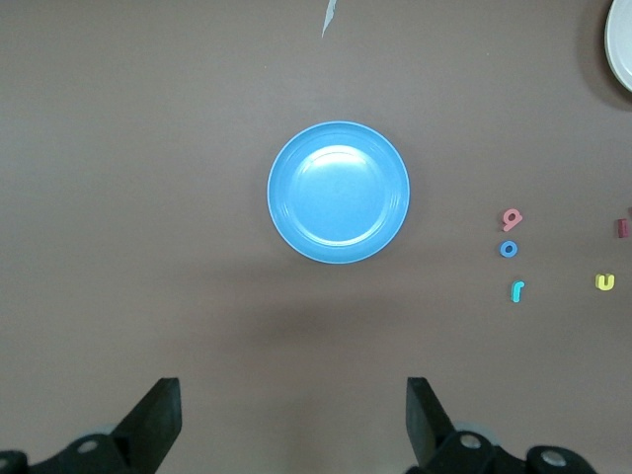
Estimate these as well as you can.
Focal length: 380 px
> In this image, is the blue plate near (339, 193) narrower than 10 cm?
Nope.
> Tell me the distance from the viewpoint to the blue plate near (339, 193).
Maybe 55.1 cm.
